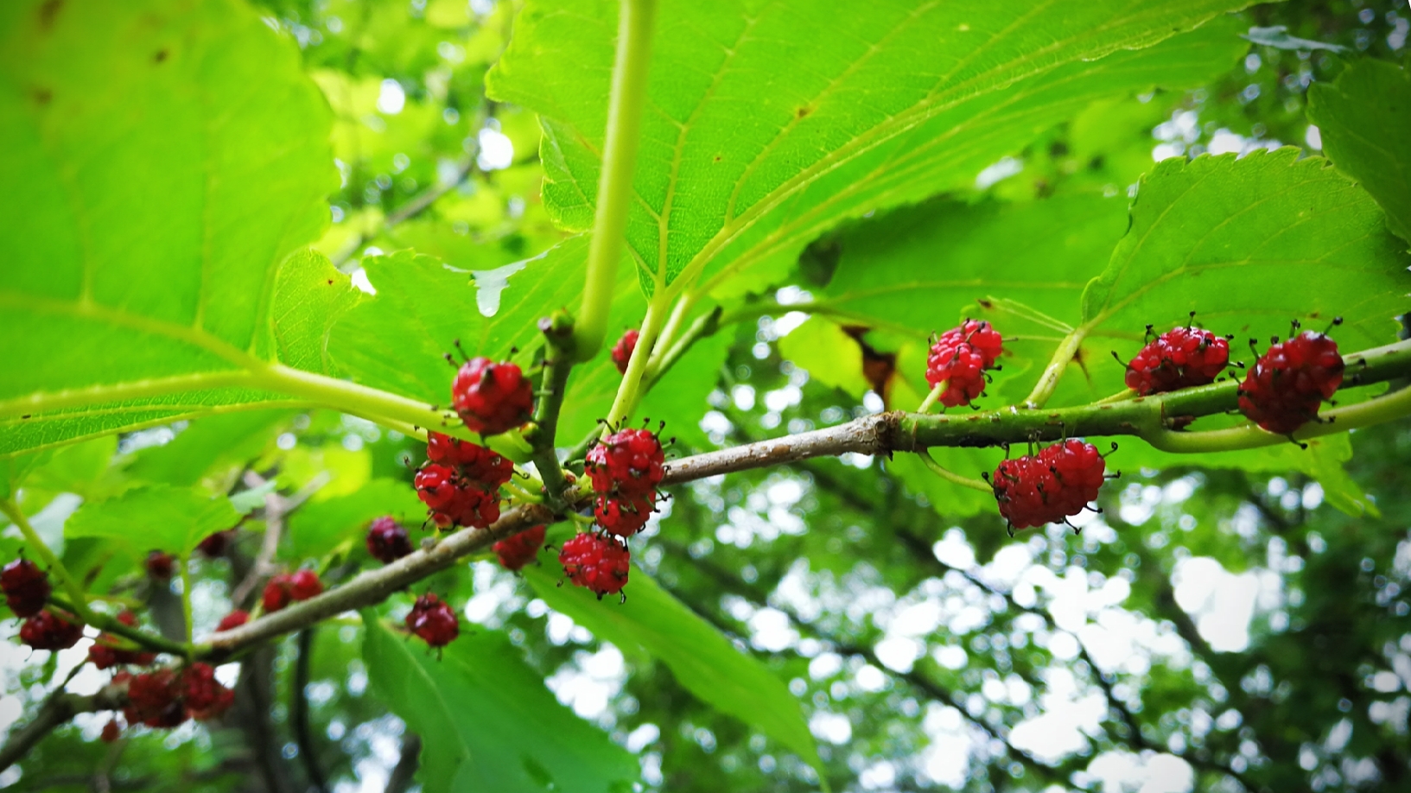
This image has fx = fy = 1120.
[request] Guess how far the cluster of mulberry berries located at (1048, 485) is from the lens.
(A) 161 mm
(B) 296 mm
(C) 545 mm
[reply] A
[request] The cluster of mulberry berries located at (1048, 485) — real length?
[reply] 17 mm
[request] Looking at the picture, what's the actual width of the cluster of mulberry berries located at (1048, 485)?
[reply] 11 mm
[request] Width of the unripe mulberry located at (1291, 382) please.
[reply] 14 mm
